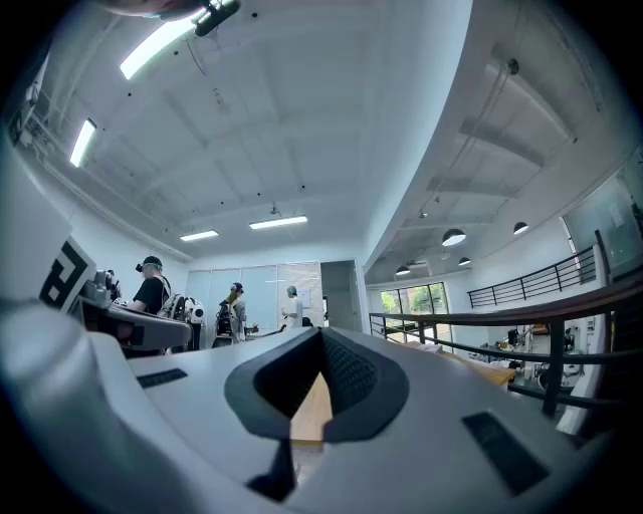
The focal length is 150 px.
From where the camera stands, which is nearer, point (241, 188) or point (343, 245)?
point (241, 188)

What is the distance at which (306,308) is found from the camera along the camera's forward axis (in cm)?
334.6

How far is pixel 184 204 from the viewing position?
9.936ft

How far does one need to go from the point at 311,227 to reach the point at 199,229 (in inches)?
137.25

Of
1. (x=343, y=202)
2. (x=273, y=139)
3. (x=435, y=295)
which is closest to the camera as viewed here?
(x=273, y=139)

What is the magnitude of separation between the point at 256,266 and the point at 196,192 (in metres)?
2.378

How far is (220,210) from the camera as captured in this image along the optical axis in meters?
3.353

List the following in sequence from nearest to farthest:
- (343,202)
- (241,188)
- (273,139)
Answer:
(273,139) < (241,188) < (343,202)

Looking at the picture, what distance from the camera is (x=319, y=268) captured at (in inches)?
145.27

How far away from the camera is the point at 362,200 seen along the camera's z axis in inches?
124.90

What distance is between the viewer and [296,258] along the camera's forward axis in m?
3.799

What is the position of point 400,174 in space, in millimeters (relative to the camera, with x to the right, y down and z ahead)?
(802, -799, 1331)

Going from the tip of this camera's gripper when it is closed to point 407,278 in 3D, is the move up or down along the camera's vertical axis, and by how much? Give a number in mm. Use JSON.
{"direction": "down", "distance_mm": 1056}

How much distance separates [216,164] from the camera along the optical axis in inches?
91.19

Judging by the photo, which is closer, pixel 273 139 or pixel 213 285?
pixel 273 139

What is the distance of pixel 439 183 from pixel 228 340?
5174 millimetres

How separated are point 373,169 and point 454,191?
2.498 metres

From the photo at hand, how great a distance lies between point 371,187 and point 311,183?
4.192 feet

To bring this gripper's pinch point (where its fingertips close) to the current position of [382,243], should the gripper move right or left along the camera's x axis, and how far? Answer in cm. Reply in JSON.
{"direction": "right", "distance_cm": 101.5}

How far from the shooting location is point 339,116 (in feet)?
6.039

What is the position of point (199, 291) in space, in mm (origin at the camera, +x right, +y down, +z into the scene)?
(-3538, 1135, 3609)

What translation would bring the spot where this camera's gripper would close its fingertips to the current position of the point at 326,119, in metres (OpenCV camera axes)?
(0.078, -2.102, 1.777)

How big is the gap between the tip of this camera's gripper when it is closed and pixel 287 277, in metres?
3.667

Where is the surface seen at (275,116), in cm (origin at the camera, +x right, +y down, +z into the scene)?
(-69.0, -205.6, 177.3)

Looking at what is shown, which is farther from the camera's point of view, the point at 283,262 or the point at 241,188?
the point at 283,262

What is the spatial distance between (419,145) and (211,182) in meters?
3.655

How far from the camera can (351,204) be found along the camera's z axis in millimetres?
3644
